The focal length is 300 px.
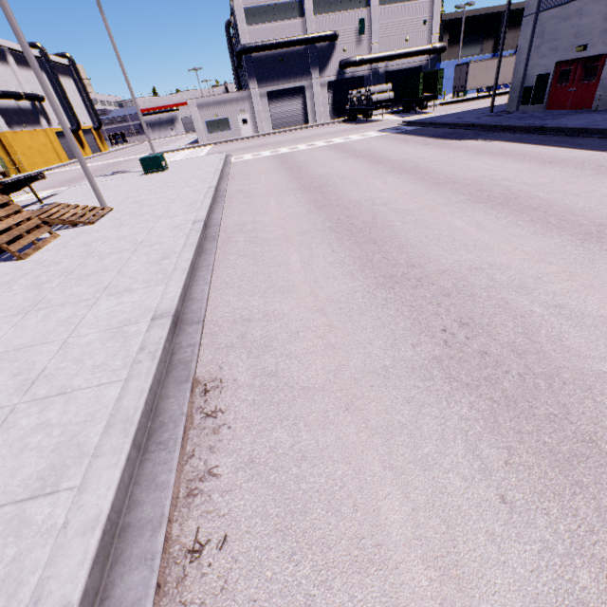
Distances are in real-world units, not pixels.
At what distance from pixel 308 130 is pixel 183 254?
35.6 metres

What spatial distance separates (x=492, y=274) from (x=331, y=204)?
5649mm

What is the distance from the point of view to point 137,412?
3145mm

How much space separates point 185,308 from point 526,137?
16585 mm

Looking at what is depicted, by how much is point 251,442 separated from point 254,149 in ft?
92.9

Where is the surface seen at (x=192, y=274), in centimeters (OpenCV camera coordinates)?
(-231, -60, 629)

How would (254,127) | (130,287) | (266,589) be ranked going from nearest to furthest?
(266,589), (130,287), (254,127)

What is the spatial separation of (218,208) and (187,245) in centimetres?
399

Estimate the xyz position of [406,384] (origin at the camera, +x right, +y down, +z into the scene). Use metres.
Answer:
(1.12, 0.88, 3.31)

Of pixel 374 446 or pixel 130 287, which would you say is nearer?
pixel 374 446

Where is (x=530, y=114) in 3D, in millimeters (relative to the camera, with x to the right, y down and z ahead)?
(13565, -11300, 18125)

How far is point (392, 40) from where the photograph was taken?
3838cm

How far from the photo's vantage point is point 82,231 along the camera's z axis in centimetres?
988

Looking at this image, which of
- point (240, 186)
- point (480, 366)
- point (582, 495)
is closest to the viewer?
point (582, 495)

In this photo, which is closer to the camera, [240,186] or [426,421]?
[426,421]

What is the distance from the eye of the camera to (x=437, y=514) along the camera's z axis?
2273 millimetres

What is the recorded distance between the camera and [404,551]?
2121mm

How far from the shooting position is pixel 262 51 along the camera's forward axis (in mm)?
36062

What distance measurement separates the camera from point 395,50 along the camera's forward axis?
37.9 m

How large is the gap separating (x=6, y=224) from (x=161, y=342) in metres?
8.12

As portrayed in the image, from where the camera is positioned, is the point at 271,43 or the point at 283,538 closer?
the point at 283,538

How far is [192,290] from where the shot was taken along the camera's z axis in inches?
226

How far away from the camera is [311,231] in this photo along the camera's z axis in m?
7.63
